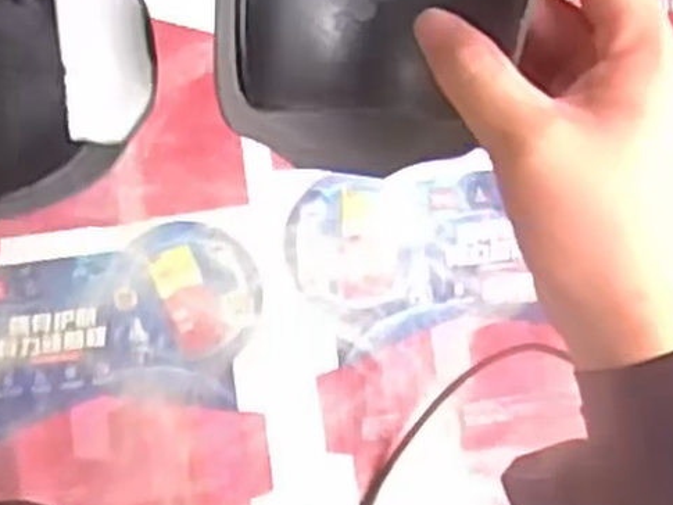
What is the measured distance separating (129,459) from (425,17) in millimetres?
387

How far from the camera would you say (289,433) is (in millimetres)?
663

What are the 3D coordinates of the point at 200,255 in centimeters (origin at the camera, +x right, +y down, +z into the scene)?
(-8.2, 0.2, 66.5)

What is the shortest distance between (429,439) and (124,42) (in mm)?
362

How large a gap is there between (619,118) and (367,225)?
13.46 inches

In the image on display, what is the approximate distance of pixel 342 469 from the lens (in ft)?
2.17

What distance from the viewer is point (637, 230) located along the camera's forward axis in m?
0.33

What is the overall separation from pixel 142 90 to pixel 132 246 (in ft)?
0.94

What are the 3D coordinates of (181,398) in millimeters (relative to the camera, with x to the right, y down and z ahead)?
(-93, 88, 664)

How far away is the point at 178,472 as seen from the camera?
66.2 cm

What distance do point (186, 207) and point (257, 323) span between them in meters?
0.08

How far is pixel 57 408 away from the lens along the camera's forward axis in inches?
26.17

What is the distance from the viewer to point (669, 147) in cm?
34.0

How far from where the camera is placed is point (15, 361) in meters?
0.66

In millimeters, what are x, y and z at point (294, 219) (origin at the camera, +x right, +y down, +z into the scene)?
(-25, -20, 669)

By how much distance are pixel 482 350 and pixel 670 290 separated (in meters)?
0.33

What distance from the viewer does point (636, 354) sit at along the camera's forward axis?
1.114 feet

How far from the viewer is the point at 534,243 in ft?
1.13
